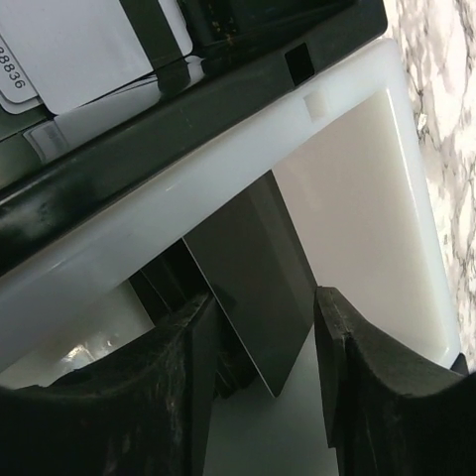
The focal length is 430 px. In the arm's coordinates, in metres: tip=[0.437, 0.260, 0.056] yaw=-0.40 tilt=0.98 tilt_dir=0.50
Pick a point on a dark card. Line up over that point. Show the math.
Dark card: pixel (257, 288)
Going straight down, the gripper lands at: (247, 286)
Error right in the picture ~ 0.005 m
Error up in the picture ~ -0.001 m
Picture right, in the arm's axes = (cos(yaw), sin(yaw)) = (cos(-0.40), sin(-0.40)) = (0.921, -0.389)
Picture up, in the arm's axes = (-sin(yaw), cos(yaw)) = (0.389, 0.921)
Move = error right * picture right + error up * picture up = 0.005 * (0.921, -0.389) + (-0.001) * (0.389, 0.921) = (0.004, -0.003) m
Target = tip + move = (0.437, 0.260) + (0.004, -0.003) = (0.441, 0.257) m
Distance to move = sqrt(0.004**2 + (-0.003)**2) = 0.005 m
Lined up before the move (within 0.02 m)? 0.005 < 0.02, so yes
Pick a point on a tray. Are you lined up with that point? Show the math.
Tray: pixel (362, 219)
Going straight down, the gripper lands at: (247, 286)
Error right in the picture ~ 0.024 m
Error up in the picture ~ 0.026 m
Picture right, in the arm's axes = (cos(yaw), sin(yaw)) = (cos(-0.40), sin(-0.40)) = (0.921, -0.389)
Picture up, in the arm's axes = (-sin(yaw), cos(yaw)) = (0.389, 0.921)
Move = error right * picture right + error up * picture up = 0.024 * (0.921, -0.389) + 0.026 * (0.389, 0.921) = (0.032, 0.015) m
Target = tip + move = (0.437, 0.260) + (0.032, 0.015) = (0.469, 0.275) m
Distance to move = sqrt(0.032**2 + 0.015**2) = 0.035 m
Lined up (within 0.02 m)? 0.035 >= 0.02, so no
